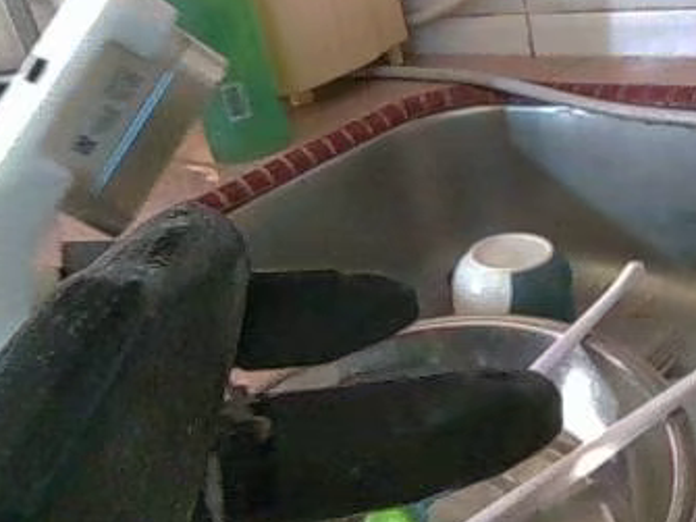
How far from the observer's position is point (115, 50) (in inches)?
5.67

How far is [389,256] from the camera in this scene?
2.124 ft

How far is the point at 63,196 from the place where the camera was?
14.7cm

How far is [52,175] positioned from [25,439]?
0.301 ft

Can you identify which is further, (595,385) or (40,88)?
(595,385)

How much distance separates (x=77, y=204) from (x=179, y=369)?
0.259 feet

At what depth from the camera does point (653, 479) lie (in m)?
0.200

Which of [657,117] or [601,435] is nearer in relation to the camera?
[601,435]

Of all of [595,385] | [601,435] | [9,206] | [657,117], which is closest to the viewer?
[9,206]

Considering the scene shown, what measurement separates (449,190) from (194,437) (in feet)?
1.891

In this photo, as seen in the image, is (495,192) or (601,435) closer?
(601,435)

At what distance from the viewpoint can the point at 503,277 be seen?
0.500 metres

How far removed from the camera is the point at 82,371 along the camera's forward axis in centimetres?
6.8

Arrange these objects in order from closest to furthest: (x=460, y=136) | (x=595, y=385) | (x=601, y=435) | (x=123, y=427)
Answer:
(x=123, y=427) → (x=601, y=435) → (x=595, y=385) → (x=460, y=136)

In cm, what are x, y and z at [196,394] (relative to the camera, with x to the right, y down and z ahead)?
(-1.5, 1.3, 8.7)

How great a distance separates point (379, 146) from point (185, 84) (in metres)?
0.481

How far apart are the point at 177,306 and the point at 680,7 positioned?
58.4cm

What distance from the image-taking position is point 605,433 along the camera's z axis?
0.210 m

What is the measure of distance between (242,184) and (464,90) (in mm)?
198

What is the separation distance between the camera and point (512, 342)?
271 millimetres

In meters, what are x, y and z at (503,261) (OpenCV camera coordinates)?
(0.097, 0.000, 0.512)

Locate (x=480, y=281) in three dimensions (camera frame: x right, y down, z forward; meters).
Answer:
(0.082, 0.012, 0.508)

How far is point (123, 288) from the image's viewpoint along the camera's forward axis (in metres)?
0.077
